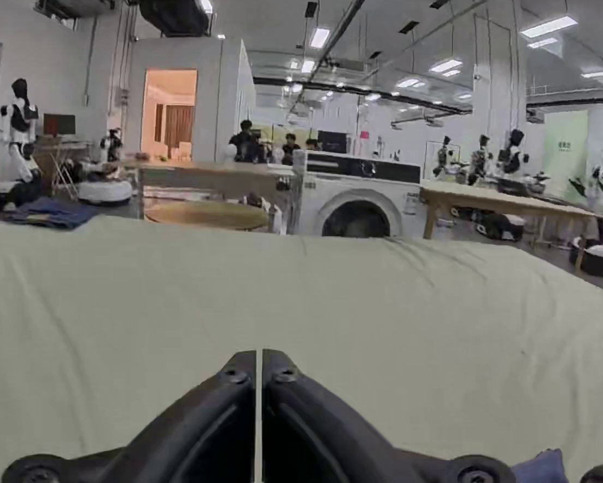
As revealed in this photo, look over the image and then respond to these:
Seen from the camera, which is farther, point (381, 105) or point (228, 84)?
point (381, 105)

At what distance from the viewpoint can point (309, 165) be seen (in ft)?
4.525

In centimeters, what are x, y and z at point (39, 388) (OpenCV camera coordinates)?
(-27.9, 17.4, 23.7)

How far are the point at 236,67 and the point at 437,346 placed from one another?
6.475m

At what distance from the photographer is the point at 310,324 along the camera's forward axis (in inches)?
19.86

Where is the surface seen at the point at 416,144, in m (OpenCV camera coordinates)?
(3.091, -2.453, 7.641)

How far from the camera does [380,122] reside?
7.730 meters

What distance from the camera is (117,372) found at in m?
0.309

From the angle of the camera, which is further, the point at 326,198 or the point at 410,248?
the point at 326,198

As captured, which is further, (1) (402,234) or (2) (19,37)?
(2) (19,37)

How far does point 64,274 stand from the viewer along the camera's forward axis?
19.17 inches

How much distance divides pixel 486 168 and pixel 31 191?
261.43 inches

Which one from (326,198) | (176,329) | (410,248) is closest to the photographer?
(176,329)

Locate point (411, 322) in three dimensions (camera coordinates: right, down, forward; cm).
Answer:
(20.2, 14.7, 53.7)

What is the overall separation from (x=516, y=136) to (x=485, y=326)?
445.5 cm

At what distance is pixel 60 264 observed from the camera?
51.7cm

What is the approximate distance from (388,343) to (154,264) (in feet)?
1.641

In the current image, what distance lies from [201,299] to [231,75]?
20.485ft

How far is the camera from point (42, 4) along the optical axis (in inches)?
115.95

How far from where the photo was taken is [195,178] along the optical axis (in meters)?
1.458

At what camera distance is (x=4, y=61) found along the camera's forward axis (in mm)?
2510

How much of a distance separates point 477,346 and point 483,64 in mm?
7455

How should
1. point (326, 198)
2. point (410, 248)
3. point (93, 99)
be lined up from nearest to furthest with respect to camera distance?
point (410, 248) < point (326, 198) < point (93, 99)
